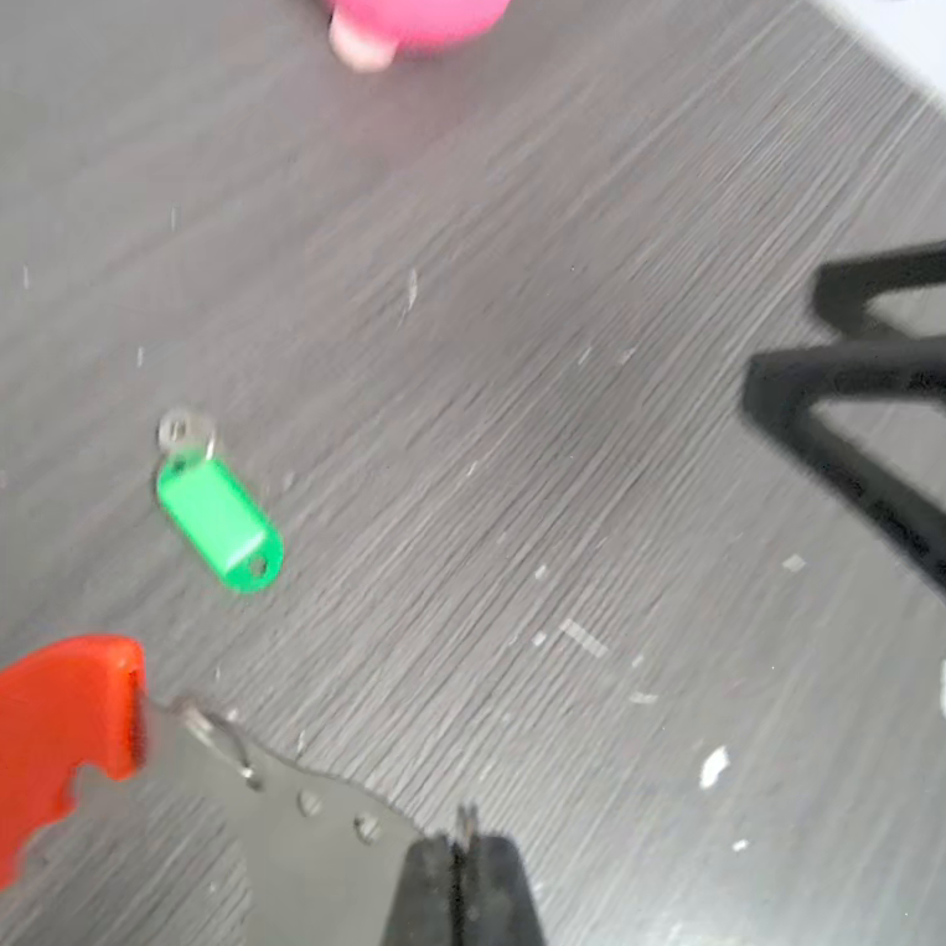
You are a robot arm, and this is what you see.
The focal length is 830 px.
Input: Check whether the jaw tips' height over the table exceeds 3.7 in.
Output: yep
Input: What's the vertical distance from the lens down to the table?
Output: 10.4 in
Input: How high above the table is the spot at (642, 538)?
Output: 0.0 in
